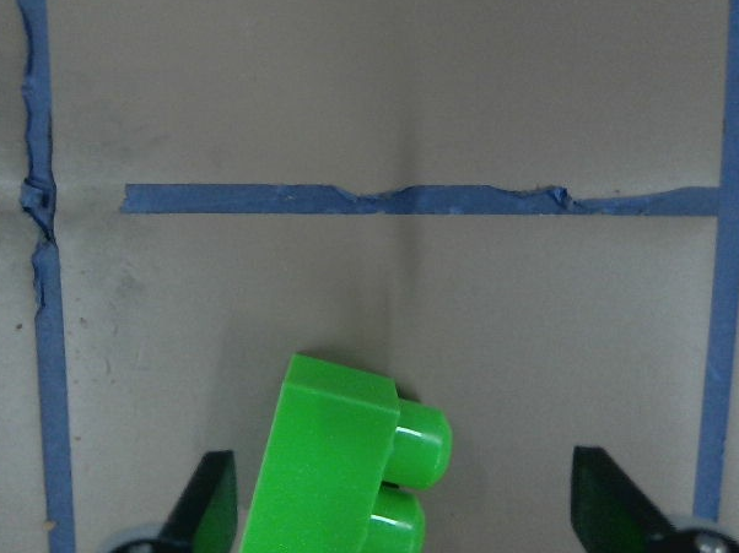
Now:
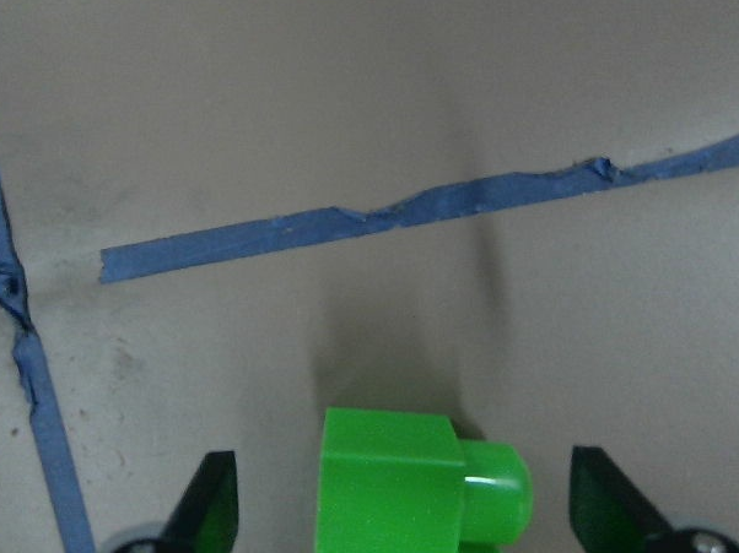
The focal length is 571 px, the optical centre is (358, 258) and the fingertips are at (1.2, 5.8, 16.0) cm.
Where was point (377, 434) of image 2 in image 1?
[331, 379]
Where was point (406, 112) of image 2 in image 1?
[407, 117]
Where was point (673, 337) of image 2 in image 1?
[592, 348]
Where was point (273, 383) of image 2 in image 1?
[250, 324]
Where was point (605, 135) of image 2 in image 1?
[567, 169]
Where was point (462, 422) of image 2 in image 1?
[403, 385]
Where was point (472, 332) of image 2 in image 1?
[425, 313]
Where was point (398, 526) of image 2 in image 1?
[335, 455]
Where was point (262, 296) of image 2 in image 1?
[255, 249]
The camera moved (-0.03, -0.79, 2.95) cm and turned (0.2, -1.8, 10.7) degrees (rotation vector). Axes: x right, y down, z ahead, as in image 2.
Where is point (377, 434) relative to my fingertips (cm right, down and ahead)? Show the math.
Match in image 1: (331, 379)
Lens distortion: small
With the camera's turn undone = (331, 379) rotated by (-0.2, 1.8, -10.7) degrees = (372, 382)
Shift in y = 382 − 434 = -52 px
Pixels from centre = 382 − 258 = 124 px
Depth = (focal length × move down − pixels from centre × move ahead) / shift = (571 × (-0.79) − 124 × 2.95) / (-52) = (-451.09 − 365.8) / (-52) = -816.89 / (-52) = 15.7 cm
Right of the camera = (x − centre x) × depth / focal length = (377 − 358) × 15.7 / 571 = 0.5 cm
Down from the camera = (y − centre y) × depth / focal length = (434 − 258) × 15.7 / 571 = 4.8 cm
Offset = (right, down, depth) − fingertips = (0.5, 4.8, 15.7) − (1.2, 5.8, 16.0) = (-0.7, -1.0, -0.3) cm
Between the fingers? yes
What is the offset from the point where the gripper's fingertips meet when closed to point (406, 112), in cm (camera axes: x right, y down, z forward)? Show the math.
Match in image 1: (407, 117)
Lens distortion: small
With the camera's turn undone = (407, 117) rotated by (-0.2, 1.8, -10.7) degrees = (398, 110)
Shift in x = 398 − 406 = -8 px, too small to triangulate
Depth by eye ≈ 16.5 cm
Right of the camera = (x − centre x) × depth / focal length = (406 − 358) × 16.5 / 571 = 1.4 cm
Down from the camera = (y − centre y) × depth / focal length = (112 − 258) × 16.5 / 571 = -4.2 cm
Offset = (right, down, depth) − fingertips = (1.4, -4.2, 16.5) − (1.2, 5.8, 16.0) = (0.2, -10.0, 0.5) cm
Between the fingers? no
